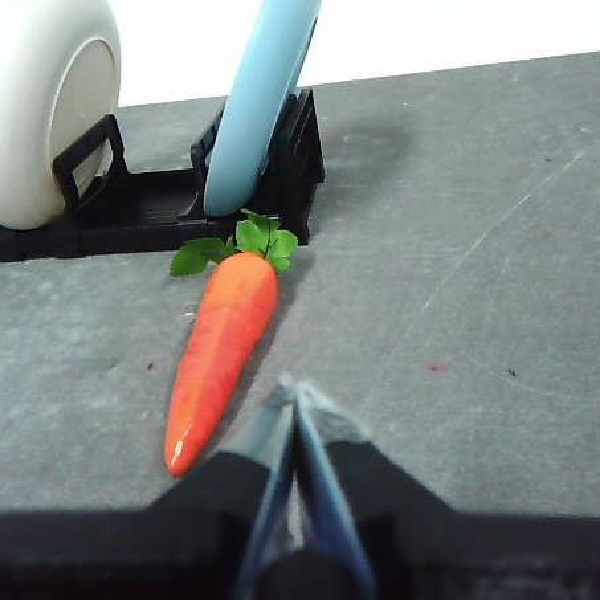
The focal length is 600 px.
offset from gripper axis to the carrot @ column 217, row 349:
left by 40mm, down by 70mm
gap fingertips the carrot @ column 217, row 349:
175mm
